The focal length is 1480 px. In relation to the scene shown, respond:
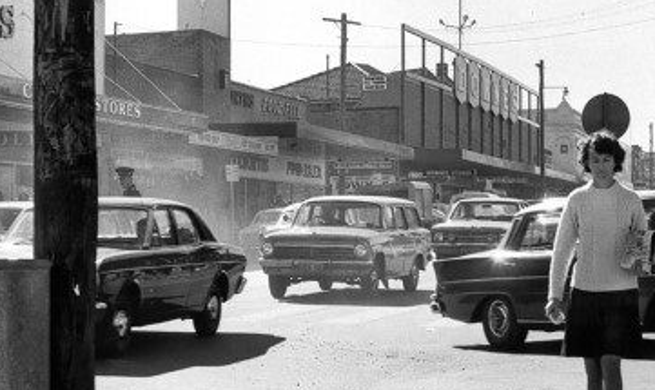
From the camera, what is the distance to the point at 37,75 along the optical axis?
633cm

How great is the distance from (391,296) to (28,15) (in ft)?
58.3

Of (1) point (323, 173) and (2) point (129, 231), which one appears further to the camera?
(1) point (323, 173)

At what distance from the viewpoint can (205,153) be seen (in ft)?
157

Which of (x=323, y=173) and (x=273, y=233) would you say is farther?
(x=323, y=173)

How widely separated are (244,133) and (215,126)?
1.10 m

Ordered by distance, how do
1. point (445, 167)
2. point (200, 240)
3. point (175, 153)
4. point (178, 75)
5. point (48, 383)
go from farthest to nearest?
1. point (445, 167)
2. point (178, 75)
3. point (175, 153)
4. point (200, 240)
5. point (48, 383)

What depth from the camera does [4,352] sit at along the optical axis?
6169 mm

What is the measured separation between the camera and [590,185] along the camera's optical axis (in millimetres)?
8339

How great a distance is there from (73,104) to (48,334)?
0.95m

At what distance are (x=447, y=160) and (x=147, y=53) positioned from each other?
15.4m

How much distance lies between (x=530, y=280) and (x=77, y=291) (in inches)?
362

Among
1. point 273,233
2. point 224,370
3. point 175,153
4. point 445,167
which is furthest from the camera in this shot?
point 445,167

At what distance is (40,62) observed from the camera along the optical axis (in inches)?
249

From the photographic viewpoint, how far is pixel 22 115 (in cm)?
3440

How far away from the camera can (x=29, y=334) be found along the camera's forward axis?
615cm

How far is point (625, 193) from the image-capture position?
8187mm

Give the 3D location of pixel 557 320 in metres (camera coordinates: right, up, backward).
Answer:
(1.28, -0.70, -8.21)

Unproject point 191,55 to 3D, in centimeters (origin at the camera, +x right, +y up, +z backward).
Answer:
(-501, 516, -5518)

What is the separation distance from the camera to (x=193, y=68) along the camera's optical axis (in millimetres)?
55001

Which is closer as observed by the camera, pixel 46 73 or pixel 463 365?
pixel 46 73

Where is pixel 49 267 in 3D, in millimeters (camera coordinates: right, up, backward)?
(-1124, -293, -6146)

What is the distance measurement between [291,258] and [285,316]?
9.67ft
